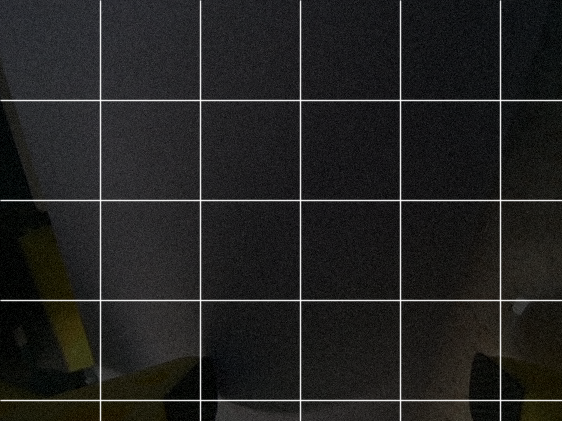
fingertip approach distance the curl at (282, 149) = 6 millimeters
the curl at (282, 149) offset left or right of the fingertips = left 11 millimeters
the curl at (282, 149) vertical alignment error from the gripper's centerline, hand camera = up 49 millimeters
